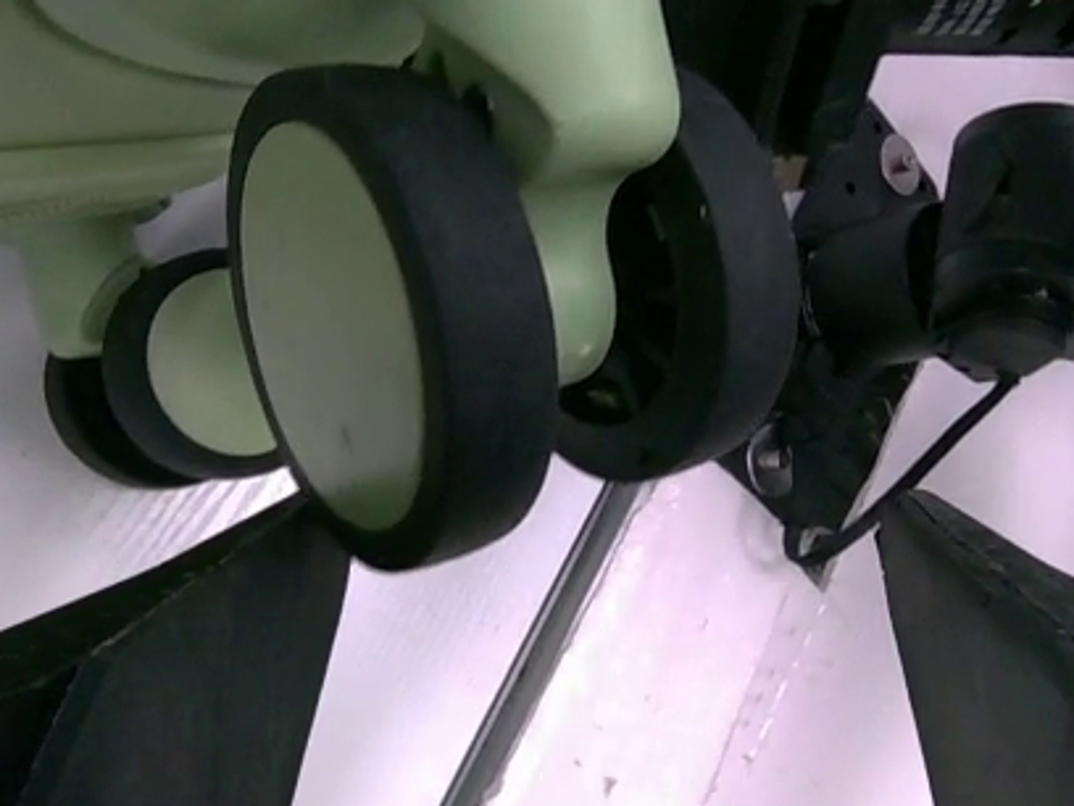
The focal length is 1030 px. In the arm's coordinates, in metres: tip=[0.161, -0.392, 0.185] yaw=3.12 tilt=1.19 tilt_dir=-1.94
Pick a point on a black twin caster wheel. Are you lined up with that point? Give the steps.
Black twin caster wheel: pixel (385, 259)
Going straight down, the gripper lands at: (217, 532)
Error right in the image ~ -0.052 m, after correcting for the viewing angle (in raw pixels, the point is right of the landing spot)
Error up in the image ~ 0.018 m
Image right, in the arm's axes = (cos(yaw), sin(yaw)) = (cos(3.12), sin(3.12)) = (-1.000, 0.022)
Image up, in the arm's axes = (-sin(yaw), cos(yaw)) = (-0.022, -1.000)
Move = error right * image right + error up * image up = -0.052 * (-1.000, 0.022) + 0.018 * (-0.022, -1.000) = (0.052, -0.019) m
Target = tip + move = (0.161, -0.392) + (0.052, -0.019) = (0.213, -0.411) m
Distance to move = sqrt(0.052**2 + (-0.019)**2) = 0.055 m
Lined up (within 0.02 m)? 0.055 >= 0.02, so no
